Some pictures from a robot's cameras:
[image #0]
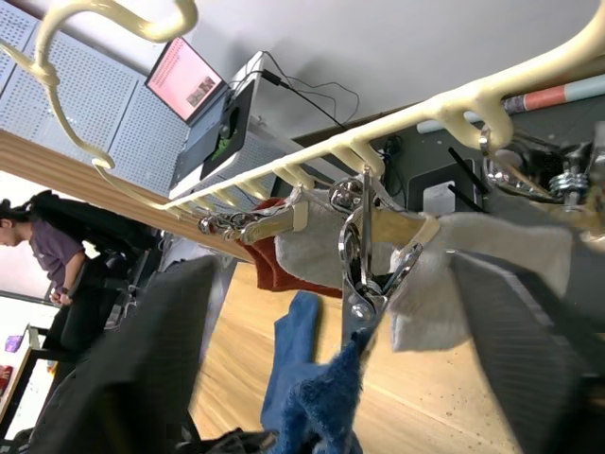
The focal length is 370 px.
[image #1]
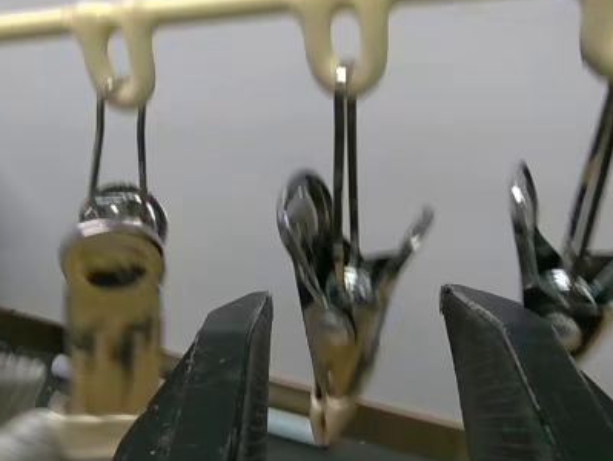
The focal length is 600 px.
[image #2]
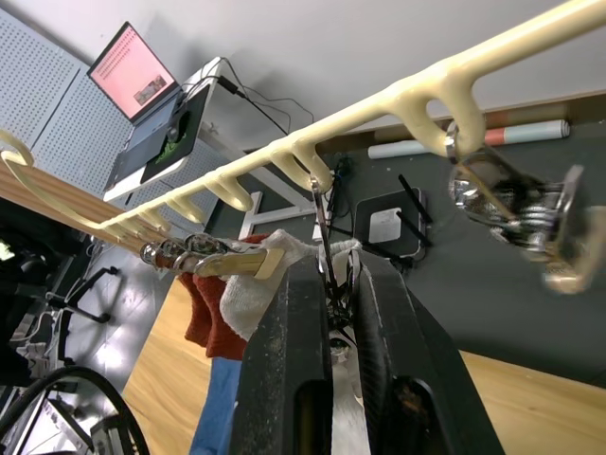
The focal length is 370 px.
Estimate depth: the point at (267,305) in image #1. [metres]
0.101 meters
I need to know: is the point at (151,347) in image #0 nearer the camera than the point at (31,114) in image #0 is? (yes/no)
yes
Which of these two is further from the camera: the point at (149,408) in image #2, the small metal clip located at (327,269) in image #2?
the point at (149,408) in image #2
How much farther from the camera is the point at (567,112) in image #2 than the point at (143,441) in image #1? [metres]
0.881 meters
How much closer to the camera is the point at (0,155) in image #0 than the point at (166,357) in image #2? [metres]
0.135 meters
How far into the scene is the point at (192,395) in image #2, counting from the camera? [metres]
0.485 meters
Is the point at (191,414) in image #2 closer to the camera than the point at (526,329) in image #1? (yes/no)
no
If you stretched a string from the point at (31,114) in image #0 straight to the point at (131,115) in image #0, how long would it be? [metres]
0.360 meters
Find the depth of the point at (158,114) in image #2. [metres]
1.215 meters
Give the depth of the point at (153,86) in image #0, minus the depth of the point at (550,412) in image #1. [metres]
1.290 meters
